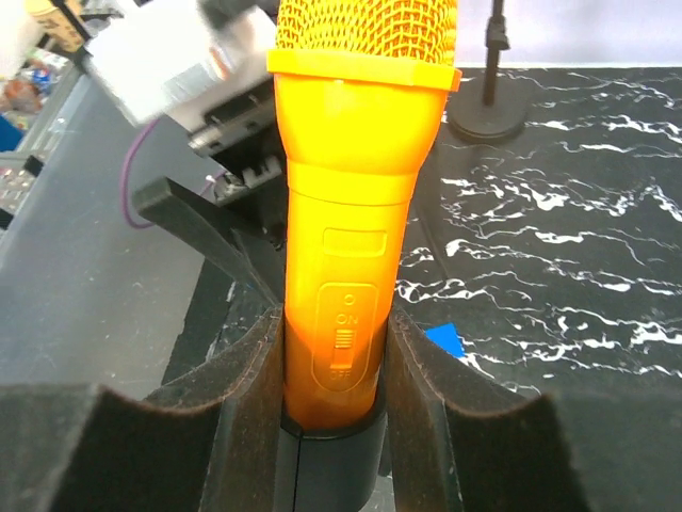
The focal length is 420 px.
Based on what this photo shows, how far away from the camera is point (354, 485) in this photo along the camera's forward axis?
0.145m

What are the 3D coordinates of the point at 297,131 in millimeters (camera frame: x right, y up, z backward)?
(-10, 31, -99)

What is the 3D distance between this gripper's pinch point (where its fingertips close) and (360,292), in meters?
0.035

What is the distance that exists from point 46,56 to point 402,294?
2517mm

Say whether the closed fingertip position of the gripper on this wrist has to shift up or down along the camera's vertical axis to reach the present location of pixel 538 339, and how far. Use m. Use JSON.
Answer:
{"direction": "down", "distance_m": 0.068}

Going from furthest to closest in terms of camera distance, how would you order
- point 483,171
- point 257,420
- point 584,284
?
point 483,171 > point 584,284 > point 257,420

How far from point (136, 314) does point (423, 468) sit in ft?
1.903

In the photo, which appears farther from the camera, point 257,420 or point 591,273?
point 591,273

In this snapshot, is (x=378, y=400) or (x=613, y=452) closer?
(x=613, y=452)

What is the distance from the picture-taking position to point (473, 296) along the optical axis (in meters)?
0.496

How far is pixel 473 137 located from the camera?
0.583 meters

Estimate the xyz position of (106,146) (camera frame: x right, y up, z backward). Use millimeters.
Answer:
(-417, 201, -733)

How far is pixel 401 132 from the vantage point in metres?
0.094

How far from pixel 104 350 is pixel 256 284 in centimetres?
43.6

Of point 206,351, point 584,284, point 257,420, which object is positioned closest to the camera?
point 257,420

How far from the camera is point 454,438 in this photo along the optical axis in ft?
0.179

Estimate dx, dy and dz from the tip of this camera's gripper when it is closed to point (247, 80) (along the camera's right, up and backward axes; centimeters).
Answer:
(-3.8, 9.6, -2.7)

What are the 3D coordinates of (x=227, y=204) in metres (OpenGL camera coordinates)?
(-0.064, 0.031, -0.235)

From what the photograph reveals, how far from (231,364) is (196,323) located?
0.488 meters

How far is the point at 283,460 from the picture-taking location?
13.4 centimetres

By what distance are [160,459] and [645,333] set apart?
1.739 feet

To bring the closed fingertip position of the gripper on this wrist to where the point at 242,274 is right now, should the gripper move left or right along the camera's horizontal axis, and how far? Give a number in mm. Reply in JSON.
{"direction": "left", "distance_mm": 53}

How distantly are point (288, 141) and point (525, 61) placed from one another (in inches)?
26.35

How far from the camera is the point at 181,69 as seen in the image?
0.429 ft

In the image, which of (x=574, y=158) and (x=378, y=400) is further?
(x=574, y=158)

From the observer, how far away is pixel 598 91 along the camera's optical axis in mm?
588

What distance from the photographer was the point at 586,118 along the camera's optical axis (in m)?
0.572
